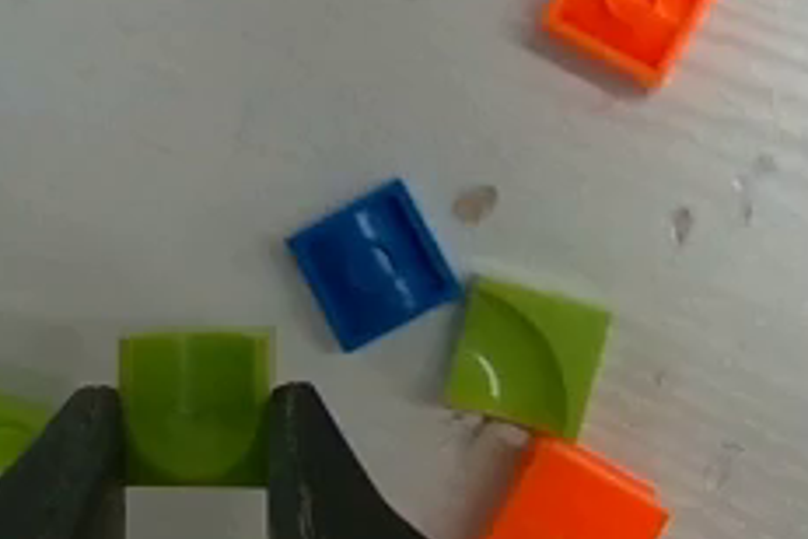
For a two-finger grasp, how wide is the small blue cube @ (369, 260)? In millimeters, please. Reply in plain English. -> Around 15 mm across.
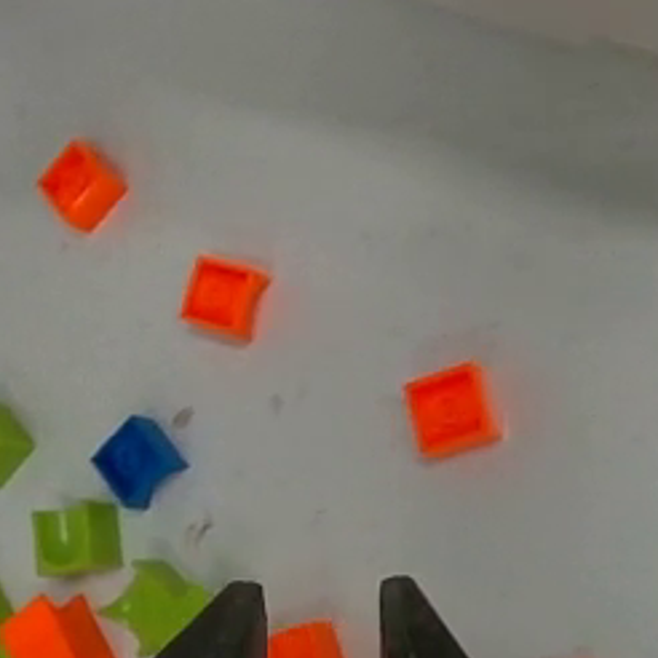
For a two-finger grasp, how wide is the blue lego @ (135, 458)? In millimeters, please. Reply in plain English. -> Around 18 mm across.
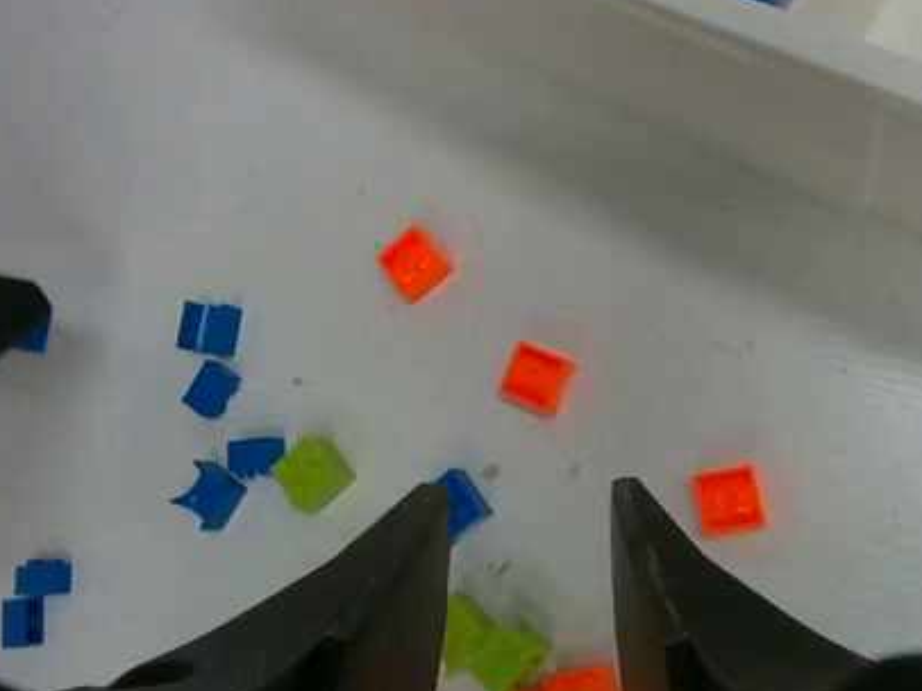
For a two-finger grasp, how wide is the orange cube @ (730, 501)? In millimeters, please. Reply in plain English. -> Around 16 mm across.
